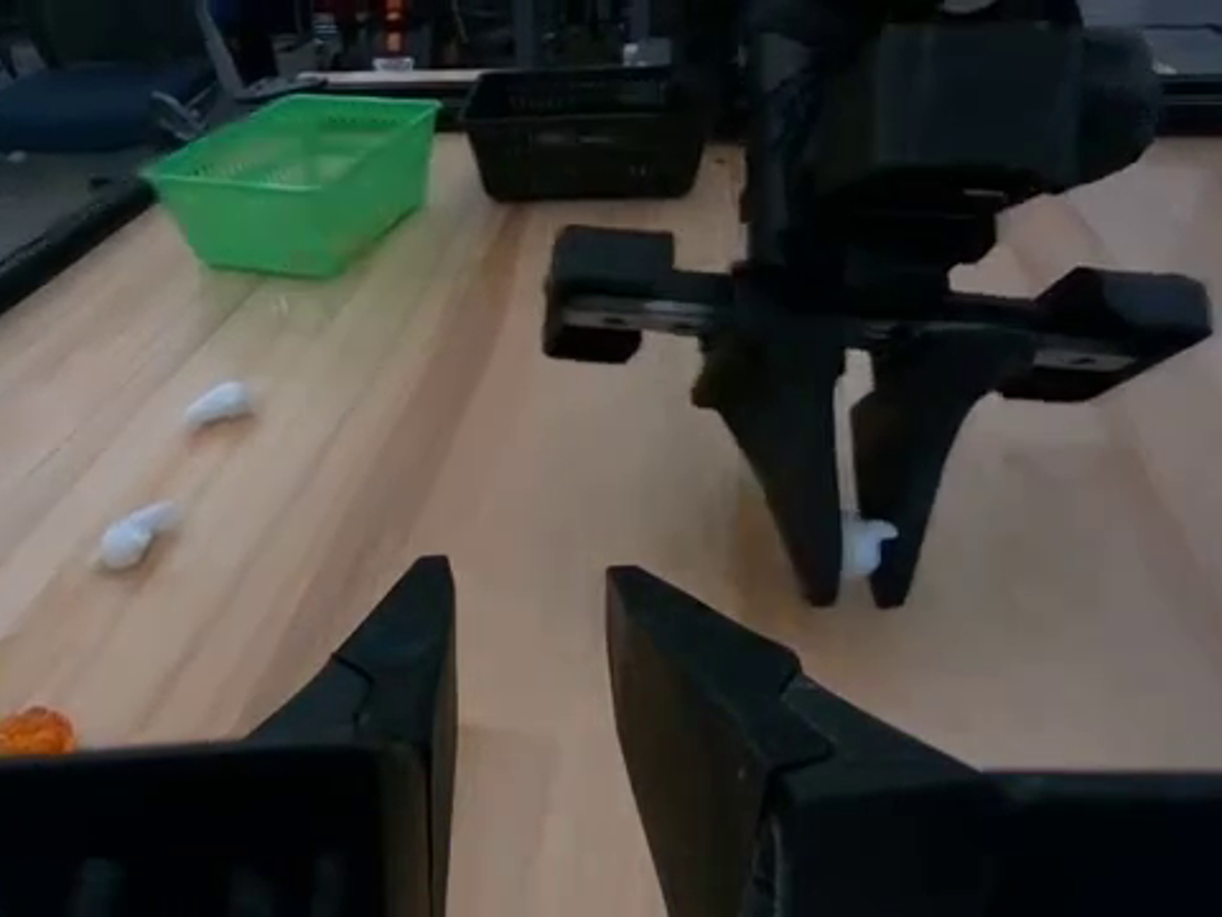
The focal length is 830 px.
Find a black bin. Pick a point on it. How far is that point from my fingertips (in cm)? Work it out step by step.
Where the fingertips would meet: at (575, 610), depth ≈ 11.0 cm
Black bin: at (566, 128), depth ≈ 47.8 cm
Forward = object depth − fingertip depth = 47.8 − 11.0 = 36.8 cm
Right of the fingertips ≈ 2.9 cm
Down from the fingertips ≈ -21.5 cm
Straight-line distance = √(forward² + right² + down²) = √(36.8² + 2.9² + (-21.5)²) = 42.7 cm
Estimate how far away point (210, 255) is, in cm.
46.0
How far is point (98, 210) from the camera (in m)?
0.515
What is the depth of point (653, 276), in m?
0.219
